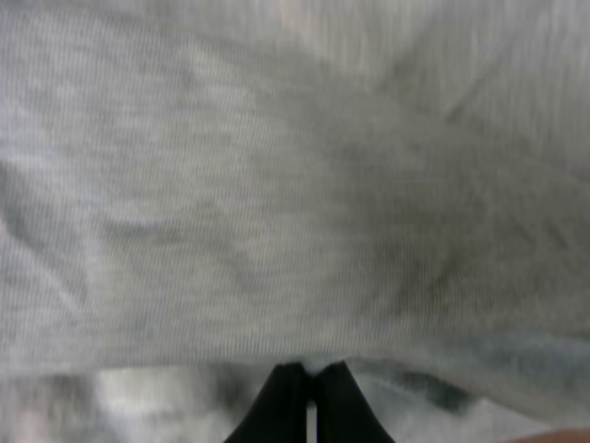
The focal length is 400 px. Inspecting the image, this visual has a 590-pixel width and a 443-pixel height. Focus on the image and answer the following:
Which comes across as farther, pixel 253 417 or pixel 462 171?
pixel 462 171

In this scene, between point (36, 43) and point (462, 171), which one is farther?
point (462, 171)

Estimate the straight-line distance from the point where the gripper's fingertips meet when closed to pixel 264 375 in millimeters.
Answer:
13

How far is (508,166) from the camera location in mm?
95

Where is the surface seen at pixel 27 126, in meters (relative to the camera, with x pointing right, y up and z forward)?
(-0.047, 0.017, 0.072)

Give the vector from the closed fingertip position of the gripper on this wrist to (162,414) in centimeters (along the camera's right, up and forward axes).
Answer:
(-3.6, -1.3, 0.3)

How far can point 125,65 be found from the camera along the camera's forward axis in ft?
0.241

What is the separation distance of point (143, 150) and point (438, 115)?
0.214ft

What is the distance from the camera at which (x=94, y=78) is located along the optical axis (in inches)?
2.86

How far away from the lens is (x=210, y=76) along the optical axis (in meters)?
0.078

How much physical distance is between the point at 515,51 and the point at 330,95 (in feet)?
0.153

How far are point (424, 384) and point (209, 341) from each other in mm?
62

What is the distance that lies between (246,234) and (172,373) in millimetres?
44

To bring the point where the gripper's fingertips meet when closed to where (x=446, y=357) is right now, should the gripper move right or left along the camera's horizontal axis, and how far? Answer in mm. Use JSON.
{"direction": "right", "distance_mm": 35}

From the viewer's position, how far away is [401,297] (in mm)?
85

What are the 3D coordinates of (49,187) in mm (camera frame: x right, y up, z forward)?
(-44, 6, 73)

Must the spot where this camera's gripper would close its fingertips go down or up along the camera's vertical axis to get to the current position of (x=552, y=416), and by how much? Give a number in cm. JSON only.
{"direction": "down", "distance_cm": 2.2}

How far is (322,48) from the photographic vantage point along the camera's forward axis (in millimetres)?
85

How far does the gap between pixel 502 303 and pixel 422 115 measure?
1.93 inches

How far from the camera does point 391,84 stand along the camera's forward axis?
0.292 ft

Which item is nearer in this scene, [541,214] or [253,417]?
[253,417]

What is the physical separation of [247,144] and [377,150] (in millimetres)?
28

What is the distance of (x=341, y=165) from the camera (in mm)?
85

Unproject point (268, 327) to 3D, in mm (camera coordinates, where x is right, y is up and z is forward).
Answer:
(-5, -21, 79)

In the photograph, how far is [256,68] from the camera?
81 mm
